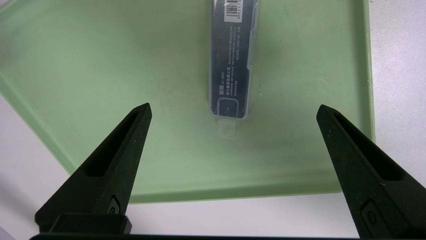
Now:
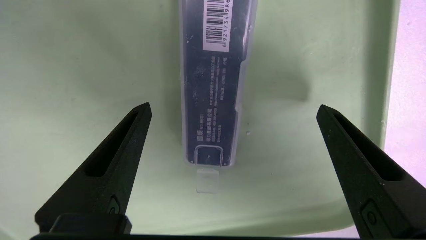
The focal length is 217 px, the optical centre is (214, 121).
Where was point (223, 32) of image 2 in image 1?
[238, 8]
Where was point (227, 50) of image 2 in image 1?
[240, 21]
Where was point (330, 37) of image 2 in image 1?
[322, 12]
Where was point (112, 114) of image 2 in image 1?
[162, 75]
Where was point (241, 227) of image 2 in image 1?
[256, 186]
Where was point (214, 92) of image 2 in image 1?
[232, 54]
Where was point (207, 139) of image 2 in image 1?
[227, 93]
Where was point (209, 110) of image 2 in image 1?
[228, 68]
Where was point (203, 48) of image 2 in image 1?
[224, 20]
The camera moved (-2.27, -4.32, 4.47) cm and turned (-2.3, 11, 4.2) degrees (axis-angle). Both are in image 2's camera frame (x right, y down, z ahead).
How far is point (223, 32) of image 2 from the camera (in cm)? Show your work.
Same point in image 1: (238, 8)
Lens distortion: small
Corrected for the turn = (238, 8) rotated by (2.3, -11, -4.2) degrees = (187, -3)
Disparity in x = 187 - 223 = -36 px
Pixels from centre = 187 - 214 = -27 px
Depth = (focal length * move right - pixels from centre * move ahead) / disparity = (217 * (-2.27) - (-27) * 4.47) / (-36) = (-492.59 - (-120.69)) / (-36) = -371.9 / (-36) = 10.3 cm
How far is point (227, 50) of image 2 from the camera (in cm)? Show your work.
Same point in image 1: (240, 21)
Lens distortion: small
Corrected for the turn = (240, 21) rotated by (2.3, -11, -4.2) degrees = (190, 10)
Disparity in y = 10 - 50 = -40 px
Pixels from centre = 10 - 121 = -111 px
Depth = (focal length * move down - pixels from centre * move ahead) / disparity = (217 * (-4.32) - (-111) * 4.47) / (-40) = (-937.44 - (-496.17)) / (-40) = -441.27 / (-40) = 11.0 cm
